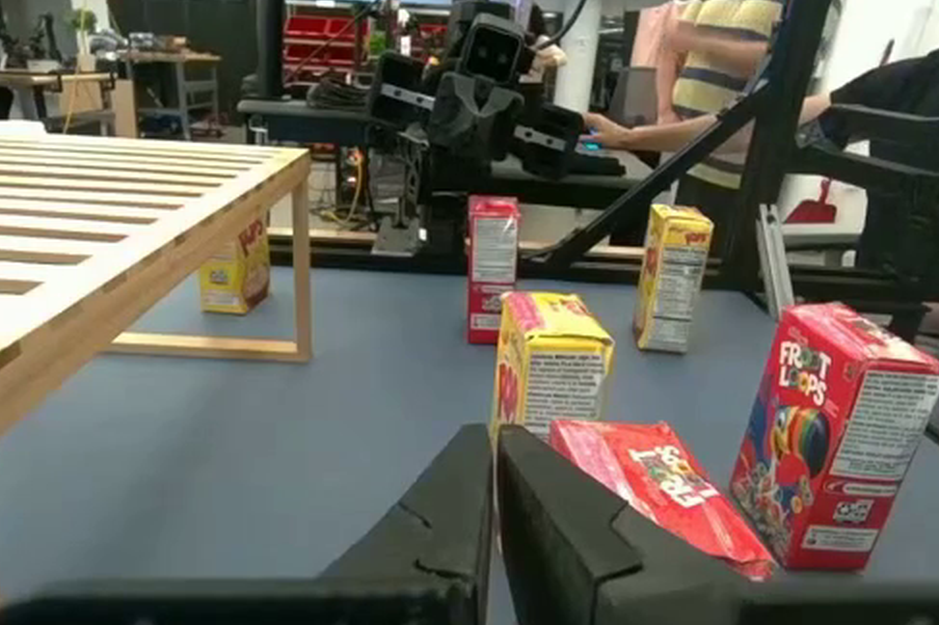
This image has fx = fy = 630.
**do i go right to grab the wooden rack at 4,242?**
No

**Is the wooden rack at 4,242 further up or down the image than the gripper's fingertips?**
Up

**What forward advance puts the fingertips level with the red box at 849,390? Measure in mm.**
About 167 millimetres

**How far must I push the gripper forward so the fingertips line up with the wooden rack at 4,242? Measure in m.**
About 0.111 metres

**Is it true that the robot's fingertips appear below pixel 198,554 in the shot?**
No

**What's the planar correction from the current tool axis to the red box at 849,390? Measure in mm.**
Right by 181 millimetres, down by 64 millimetres

